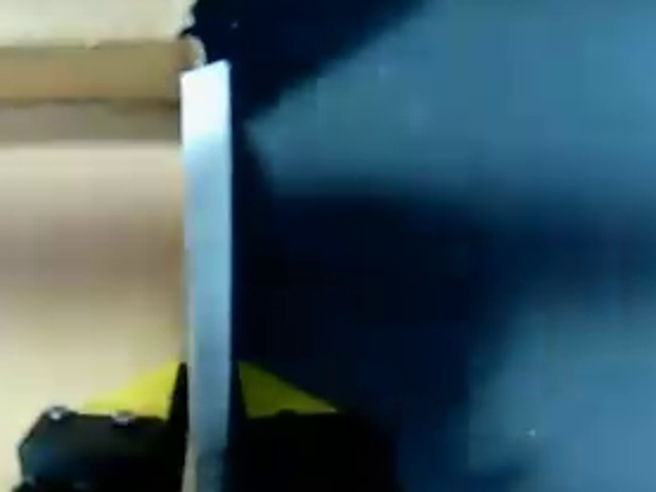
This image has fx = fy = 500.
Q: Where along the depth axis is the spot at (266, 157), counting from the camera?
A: 10.0cm
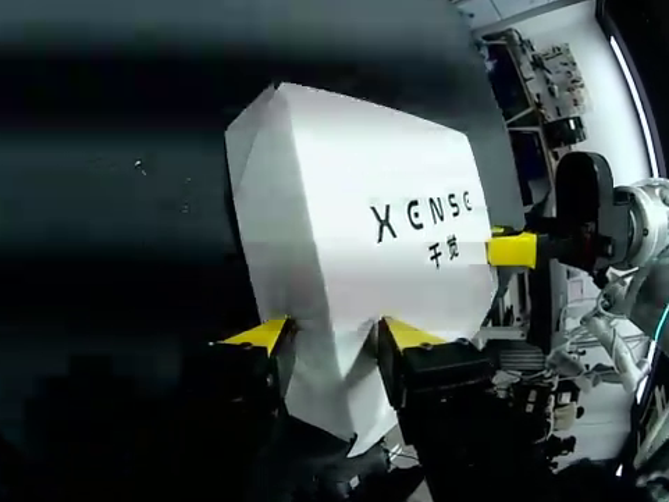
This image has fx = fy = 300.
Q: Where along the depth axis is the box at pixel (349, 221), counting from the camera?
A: 10.5cm
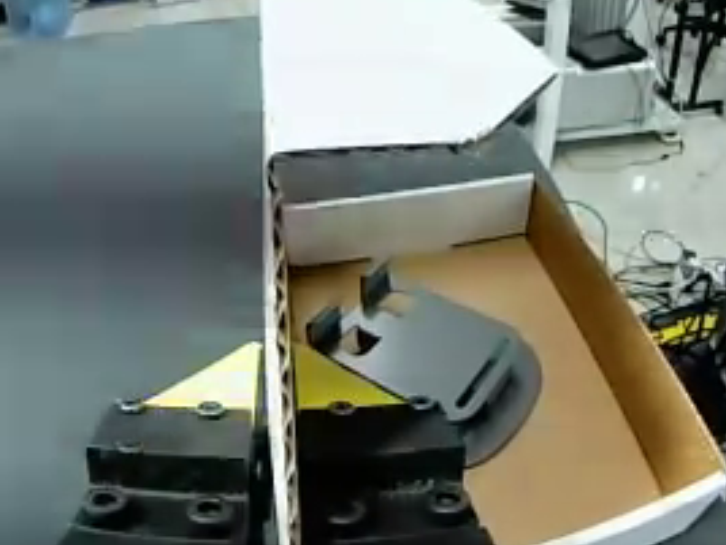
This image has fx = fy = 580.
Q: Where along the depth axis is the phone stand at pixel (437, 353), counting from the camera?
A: 22.2cm
